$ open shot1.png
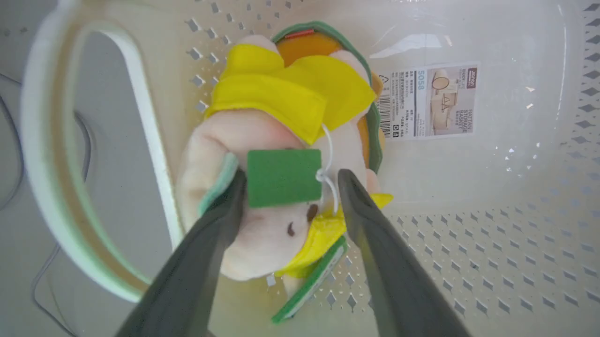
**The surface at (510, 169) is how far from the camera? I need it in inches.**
roughly 7.9 in

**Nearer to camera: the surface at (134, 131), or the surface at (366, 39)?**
the surface at (366, 39)

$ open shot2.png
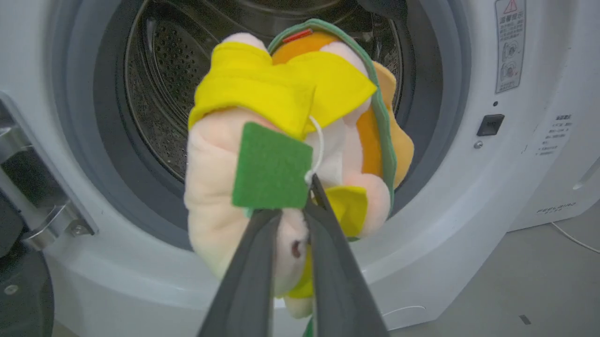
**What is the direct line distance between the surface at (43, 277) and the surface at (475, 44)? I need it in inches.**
roughly 16.2 in

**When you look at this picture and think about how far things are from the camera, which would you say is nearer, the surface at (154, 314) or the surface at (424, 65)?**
the surface at (424, 65)

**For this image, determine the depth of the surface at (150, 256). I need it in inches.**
roughly 10.1 in

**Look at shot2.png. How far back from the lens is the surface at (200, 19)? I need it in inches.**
roughly 18.0 in

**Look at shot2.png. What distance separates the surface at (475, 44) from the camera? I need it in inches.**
roughly 7.0 in

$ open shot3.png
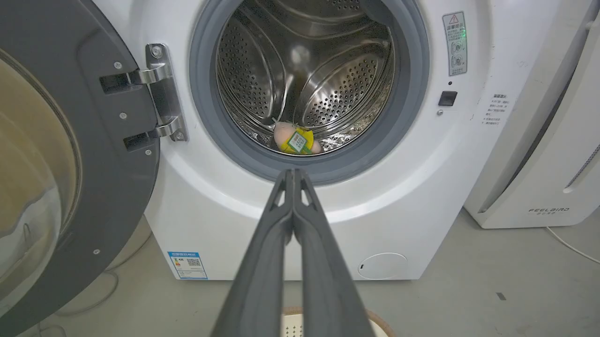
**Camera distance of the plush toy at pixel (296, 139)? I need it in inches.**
roughly 19.9 in

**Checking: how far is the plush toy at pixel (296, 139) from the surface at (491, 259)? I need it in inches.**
roughly 26.9 in

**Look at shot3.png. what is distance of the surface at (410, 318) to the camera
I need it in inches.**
roughly 20.5 in

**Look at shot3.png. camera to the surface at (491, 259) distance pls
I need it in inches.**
roughly 25.8 in

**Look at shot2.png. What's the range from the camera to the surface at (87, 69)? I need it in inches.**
roughly 5.8 in

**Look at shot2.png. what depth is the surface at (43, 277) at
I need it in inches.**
roughly 7.4 in

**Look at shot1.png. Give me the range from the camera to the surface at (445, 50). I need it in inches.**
roughly 7.3 in

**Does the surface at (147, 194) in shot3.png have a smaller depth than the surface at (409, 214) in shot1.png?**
no

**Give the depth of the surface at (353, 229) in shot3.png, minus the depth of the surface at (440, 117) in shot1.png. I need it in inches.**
10.3 in

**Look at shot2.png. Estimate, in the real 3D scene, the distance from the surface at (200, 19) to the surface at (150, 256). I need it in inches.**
roughly 17.5 in

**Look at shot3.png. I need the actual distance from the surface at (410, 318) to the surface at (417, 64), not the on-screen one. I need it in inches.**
roughly 21.5 in

